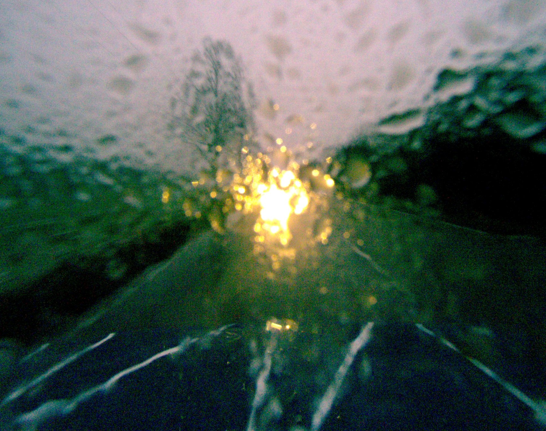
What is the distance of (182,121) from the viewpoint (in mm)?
21811

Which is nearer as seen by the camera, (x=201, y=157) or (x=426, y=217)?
(x=426, y=217)

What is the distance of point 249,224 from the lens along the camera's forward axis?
1117 cm

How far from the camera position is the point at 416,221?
34.1 ft

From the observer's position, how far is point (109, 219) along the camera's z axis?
2411cm

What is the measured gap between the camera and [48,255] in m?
11.6

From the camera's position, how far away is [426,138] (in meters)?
23.7

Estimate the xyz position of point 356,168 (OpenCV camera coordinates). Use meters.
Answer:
(10.86, -6.10, 34.79)

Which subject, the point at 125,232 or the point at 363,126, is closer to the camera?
the point at 125,232

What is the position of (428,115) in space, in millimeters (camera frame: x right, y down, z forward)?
(14126, -9028, 23905)

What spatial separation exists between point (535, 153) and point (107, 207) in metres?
41.3

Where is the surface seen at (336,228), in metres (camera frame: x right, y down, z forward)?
(2.21, 0.39, 9.59)

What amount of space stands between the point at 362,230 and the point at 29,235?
766 inches

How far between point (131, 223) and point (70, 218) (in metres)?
9.99

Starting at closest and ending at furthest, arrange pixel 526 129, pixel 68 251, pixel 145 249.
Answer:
pixel 145 249, pixel 68 251, pixel 526 129

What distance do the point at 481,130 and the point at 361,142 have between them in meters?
18.4

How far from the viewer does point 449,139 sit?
16442mm

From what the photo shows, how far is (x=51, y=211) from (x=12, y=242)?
69.1 ft

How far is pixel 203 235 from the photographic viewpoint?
9.30 m

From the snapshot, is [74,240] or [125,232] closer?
[74,240]

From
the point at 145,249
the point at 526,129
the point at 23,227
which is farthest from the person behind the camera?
the point at 23,227

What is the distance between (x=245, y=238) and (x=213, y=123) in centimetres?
1499

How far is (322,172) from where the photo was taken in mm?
70265
